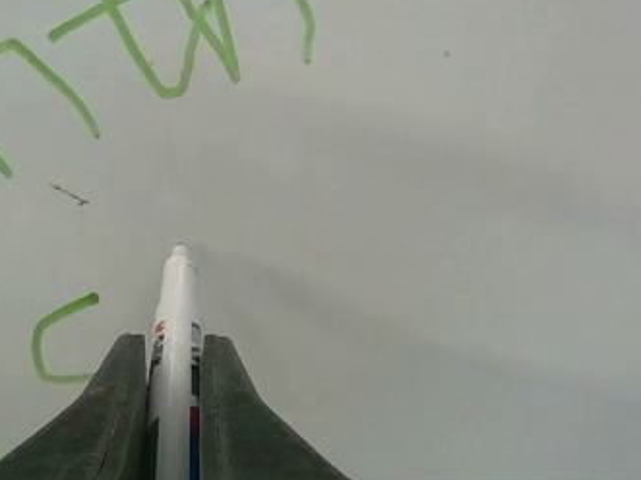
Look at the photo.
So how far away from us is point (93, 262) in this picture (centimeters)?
By my estimate, point (93, 262) is 19.5 cm from the camera.
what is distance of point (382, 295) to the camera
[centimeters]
Point (382, 295) has a depth from the camera of 21.2 cm.
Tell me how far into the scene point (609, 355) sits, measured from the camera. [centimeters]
The distance from the camera to point (609, 355) is 23.4 cm.
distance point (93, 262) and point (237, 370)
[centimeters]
The Euclidean distance from point (93, 262) to point (237, 370) measures 8.7 cm.
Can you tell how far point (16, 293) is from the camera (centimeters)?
The distance from the camera to point (16, 293) is 19.4 cm.
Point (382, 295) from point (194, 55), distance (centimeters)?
The real-world distance between point (382, 295) and point (194, 55) is approximately 8.2 cm.
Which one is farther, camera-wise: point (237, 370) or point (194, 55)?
In this photo, of point (237, 370) and point (194, 55), the more distant one is point (194, 55).
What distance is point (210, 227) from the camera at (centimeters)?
The depth of point (210, 227) is 19.8 cm.
